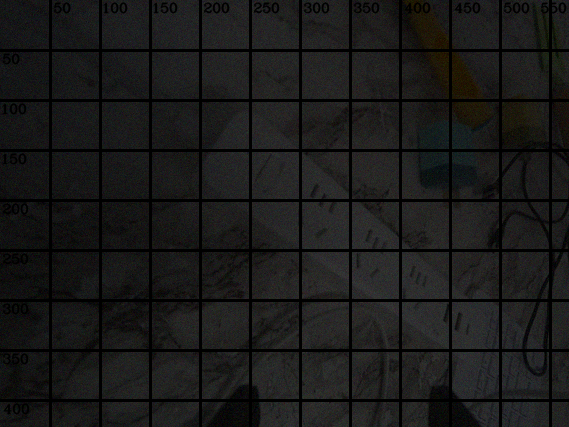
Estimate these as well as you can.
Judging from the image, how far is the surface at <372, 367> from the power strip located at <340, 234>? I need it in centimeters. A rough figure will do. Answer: 9 centimeters.
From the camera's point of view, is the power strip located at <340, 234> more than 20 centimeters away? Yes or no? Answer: No.
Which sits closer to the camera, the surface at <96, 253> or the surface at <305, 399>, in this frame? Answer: The surface at <96, 253>.
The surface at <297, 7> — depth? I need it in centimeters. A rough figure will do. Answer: 19 centimeters.
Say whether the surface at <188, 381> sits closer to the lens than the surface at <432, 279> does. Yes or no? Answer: Yes.
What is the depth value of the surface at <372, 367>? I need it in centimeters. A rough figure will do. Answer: 19 centimeters.
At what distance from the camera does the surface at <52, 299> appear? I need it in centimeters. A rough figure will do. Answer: 13 centimeters.
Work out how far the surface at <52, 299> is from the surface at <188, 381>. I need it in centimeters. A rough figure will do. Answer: 6 centimeters.
